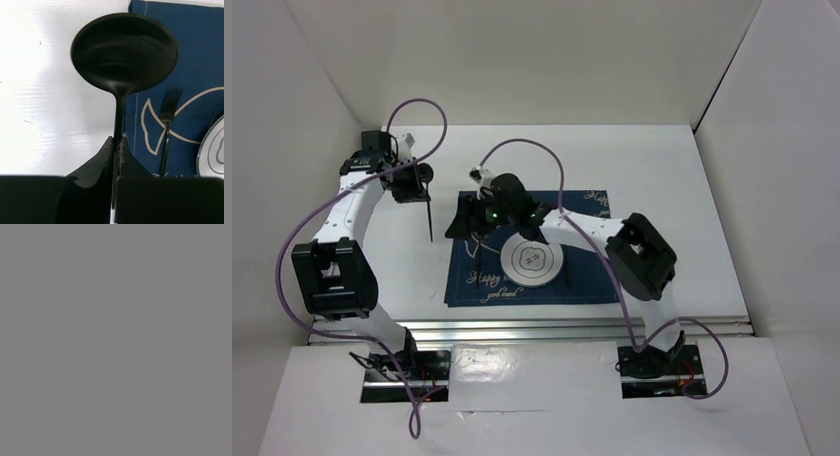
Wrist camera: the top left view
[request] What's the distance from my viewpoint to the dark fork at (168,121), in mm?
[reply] That's 315 mm.
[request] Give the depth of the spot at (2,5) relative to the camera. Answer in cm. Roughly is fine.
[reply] 22 cm from the camera.
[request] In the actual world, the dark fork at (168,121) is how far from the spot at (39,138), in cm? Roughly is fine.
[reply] Close to 19 cm.
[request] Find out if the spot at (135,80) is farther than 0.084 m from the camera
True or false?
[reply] True
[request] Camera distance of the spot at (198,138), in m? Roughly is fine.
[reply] Close to 0.34 m.
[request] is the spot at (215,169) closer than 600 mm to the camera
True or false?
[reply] True
